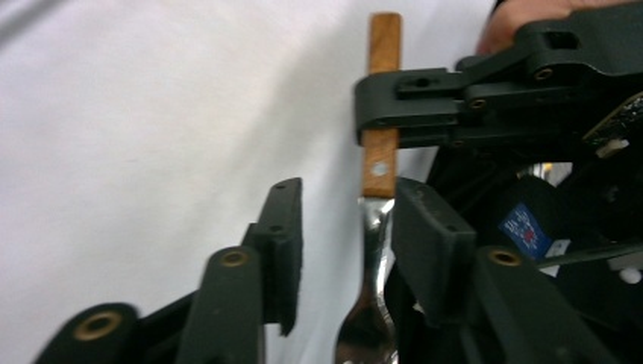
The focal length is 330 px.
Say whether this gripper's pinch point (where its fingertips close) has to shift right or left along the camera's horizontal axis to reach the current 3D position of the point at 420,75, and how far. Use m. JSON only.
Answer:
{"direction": "right", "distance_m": 0.031}

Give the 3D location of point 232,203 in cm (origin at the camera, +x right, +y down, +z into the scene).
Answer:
(-4.5, 1.1, 16.5)

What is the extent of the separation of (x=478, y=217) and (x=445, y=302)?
22.3cm

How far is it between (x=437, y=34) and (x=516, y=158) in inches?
5.98

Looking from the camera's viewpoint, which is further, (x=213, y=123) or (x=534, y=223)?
(x=534, y=223)

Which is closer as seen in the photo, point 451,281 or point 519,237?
point 451,281

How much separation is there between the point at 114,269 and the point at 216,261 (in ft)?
0.32

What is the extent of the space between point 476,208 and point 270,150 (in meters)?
0.19

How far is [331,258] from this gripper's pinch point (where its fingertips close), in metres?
0.07

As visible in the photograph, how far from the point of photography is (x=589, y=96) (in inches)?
3.72

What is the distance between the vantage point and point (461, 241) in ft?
0.23

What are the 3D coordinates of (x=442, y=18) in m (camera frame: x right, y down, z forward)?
(0.100, -0.136, 0.272)

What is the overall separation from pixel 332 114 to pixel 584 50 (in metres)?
0.13

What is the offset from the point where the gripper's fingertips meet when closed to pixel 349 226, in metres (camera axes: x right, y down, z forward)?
(0.006, 0.018, 0.074)

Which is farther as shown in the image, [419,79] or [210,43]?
[210,43]

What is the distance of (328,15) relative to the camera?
0.22 meters

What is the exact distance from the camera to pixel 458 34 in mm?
276

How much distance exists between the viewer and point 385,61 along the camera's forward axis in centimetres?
14.8

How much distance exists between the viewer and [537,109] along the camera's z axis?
12.9cm

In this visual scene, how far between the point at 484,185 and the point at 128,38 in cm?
27.9

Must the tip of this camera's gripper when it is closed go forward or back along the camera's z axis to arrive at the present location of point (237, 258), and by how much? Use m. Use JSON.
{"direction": "back", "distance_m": 0.043}

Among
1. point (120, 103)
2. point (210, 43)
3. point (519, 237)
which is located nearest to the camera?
point (120, 103)

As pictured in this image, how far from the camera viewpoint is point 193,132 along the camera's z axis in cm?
16.7

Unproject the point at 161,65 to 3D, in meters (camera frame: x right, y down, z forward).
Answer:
(-0.083, -0.060, 0.170)

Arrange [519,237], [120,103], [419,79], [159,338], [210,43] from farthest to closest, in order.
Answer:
[519,237] > [210,43] > [120,103] > [419,79] > [159,338]

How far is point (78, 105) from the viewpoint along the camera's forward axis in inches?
5.90

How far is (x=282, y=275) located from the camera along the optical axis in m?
0.08
